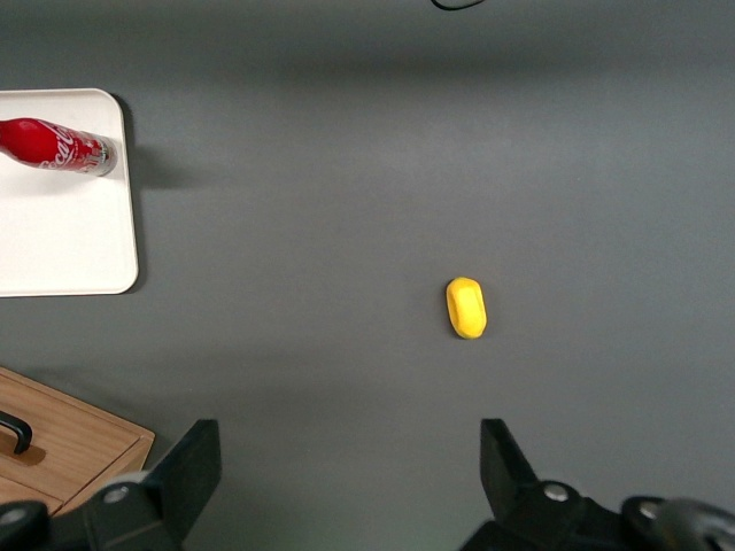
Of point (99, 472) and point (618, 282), point (618, 282) is lower.
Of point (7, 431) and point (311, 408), point (7, 431) is higher.
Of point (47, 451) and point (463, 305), point (47, 451) is higher.
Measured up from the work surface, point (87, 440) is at 6.9cm.
